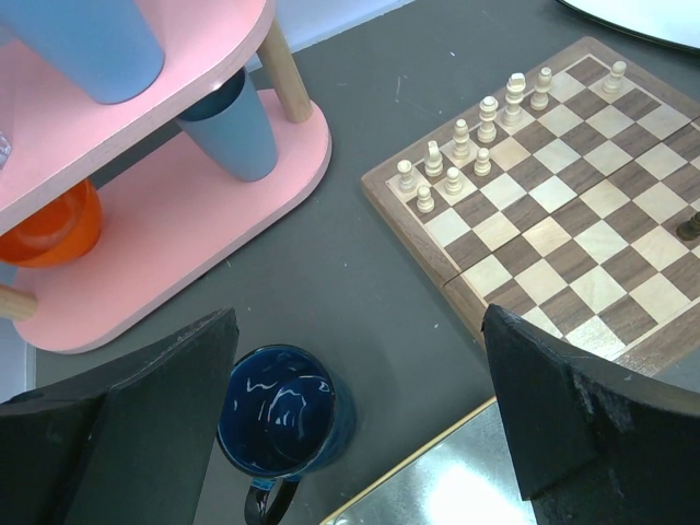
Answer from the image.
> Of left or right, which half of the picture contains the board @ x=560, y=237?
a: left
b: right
b
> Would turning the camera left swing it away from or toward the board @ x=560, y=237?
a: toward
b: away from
b
